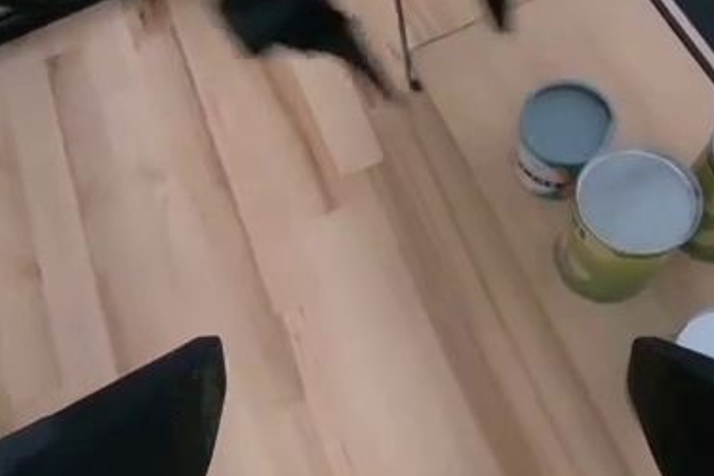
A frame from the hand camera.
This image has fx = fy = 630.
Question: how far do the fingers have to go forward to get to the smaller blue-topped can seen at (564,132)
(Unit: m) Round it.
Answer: 0.32 m

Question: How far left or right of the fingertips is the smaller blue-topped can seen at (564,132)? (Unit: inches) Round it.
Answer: right by 4 in

